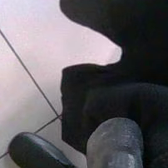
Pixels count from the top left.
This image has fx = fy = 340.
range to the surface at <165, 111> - 0.098 metres
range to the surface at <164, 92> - 0.105 metres
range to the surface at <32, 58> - 0.647 metres
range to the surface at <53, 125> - 0.662 metres
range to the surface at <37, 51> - 0.650 metres
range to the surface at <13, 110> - 0.636 metres
